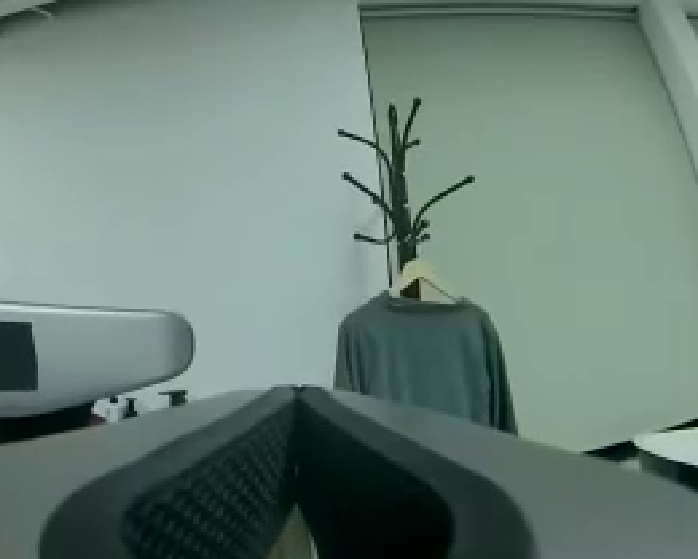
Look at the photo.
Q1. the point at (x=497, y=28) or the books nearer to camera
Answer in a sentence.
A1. I don't see the books anywhere in the frame.

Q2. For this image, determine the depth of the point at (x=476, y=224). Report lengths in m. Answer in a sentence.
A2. Along the camera's viewing axis, the point at (x=476, y=224) is 1.64 m out.

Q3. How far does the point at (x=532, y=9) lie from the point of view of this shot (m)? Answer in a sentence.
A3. The camera is separated from the point at (x=532, y=9) by 1.74 m.

